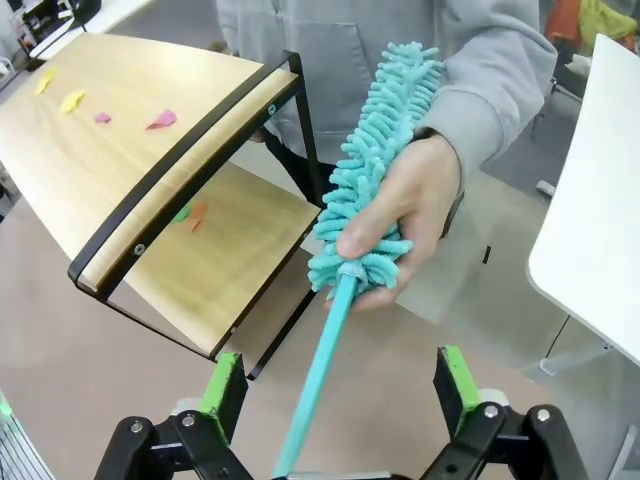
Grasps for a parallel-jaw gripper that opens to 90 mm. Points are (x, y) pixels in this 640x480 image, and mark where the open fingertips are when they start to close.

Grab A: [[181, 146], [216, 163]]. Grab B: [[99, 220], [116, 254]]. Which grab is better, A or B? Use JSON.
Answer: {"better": "A", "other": "off_balance"}

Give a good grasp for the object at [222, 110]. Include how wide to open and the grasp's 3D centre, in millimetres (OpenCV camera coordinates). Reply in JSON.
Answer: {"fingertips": [[190, 123], [196, 205]], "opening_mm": 72, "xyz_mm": [-77, -54, 207]}

